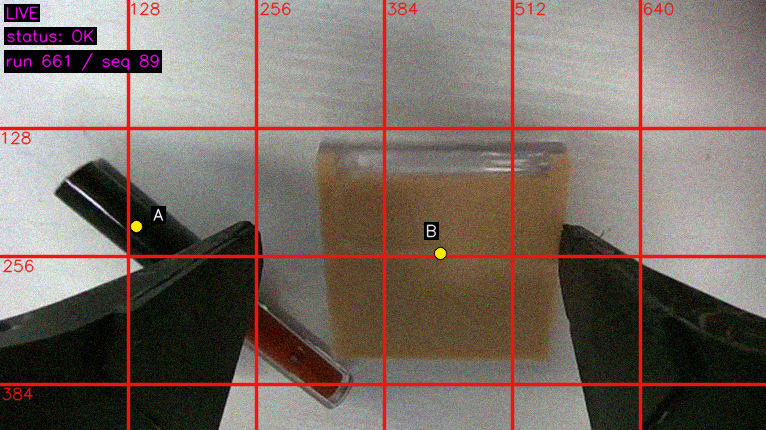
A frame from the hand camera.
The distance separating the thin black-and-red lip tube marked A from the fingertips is 3.0 inches.
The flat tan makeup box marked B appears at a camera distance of 6.0 inches.
